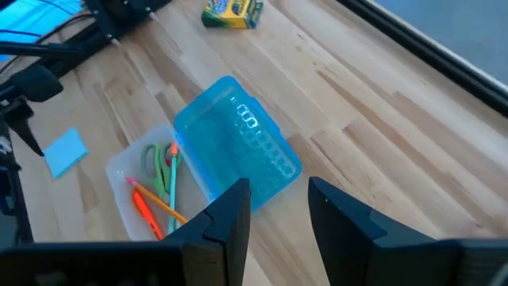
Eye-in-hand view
Would shoving the thin green pencil at pixel x=171, y=184 leftward bring it closer to the middle of the picture?
No
Were the orange pen at pixel x=143, y=208 exchanged with an item placed at the very middle of the picture, in which direction, left or right, would the orange pen at pixel x=143, y=208 be carried?
Right
Does the thin green pencil at pixel x=171, y=184 fall inside the right half of the frame?
No
